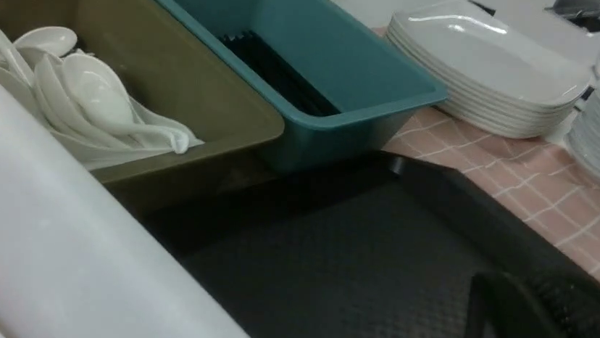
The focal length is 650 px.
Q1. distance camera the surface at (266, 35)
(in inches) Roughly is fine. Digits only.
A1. 33

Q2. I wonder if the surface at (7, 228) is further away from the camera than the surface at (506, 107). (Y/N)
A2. N

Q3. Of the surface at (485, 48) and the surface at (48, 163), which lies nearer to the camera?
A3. surface at (48, 163)

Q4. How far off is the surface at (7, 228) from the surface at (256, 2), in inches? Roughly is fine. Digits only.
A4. 22

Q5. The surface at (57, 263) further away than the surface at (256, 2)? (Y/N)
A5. N

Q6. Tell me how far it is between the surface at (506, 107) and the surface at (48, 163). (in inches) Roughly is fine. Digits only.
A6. 24

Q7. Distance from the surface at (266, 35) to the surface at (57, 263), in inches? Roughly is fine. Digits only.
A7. 23

